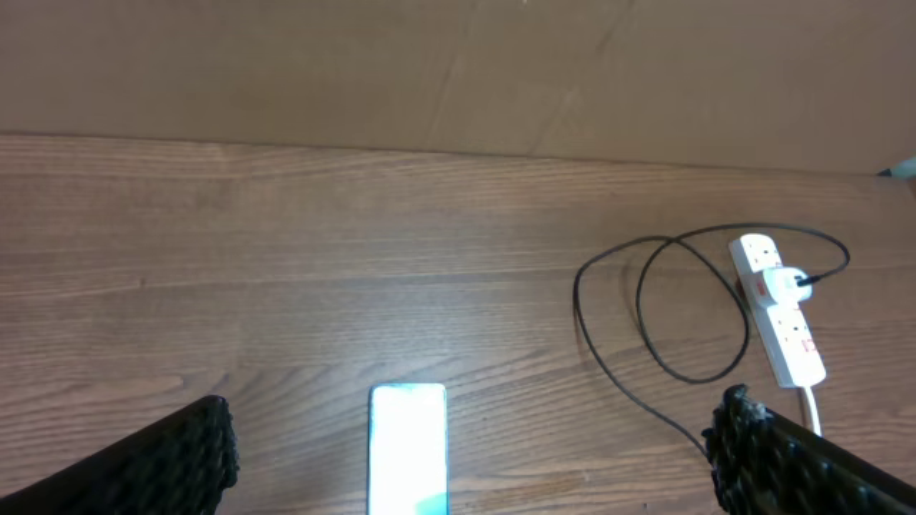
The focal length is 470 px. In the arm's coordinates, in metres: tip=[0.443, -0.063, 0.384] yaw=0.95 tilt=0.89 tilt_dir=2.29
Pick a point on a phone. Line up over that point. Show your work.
Phone: pixel (408, 424)
Going straight down, the gripper lands at: (341, 446)
Offset right in the picture ≈ 0.061 m
Offset up in the picture ≈ 0.021 m
Picture right, in the arm's axes = (cos(yaw), sin(yaw)) = (cos(0.95), sin(0.95)) = (0.582, 0.813)
Picture up, in the arm's axes = (-sin(yaw), cos(yaw)) = (-0.813, 0.582)
Move = offset right × picture right + offset up × picture up = 0.061 × (0.582, 0.813) + 0.021 × (-0.813, 0.582) = (0.018, 0.062) m
New position = tip + move = (0.443, -0.063) + (0.018, 0.062) = (0.461, -0.001) m
Distance to move = √(0.018² + 0.062²) = 0.065 m
Lined up already (within 0.02 m)? 0.065 ≥ 0.02, so no
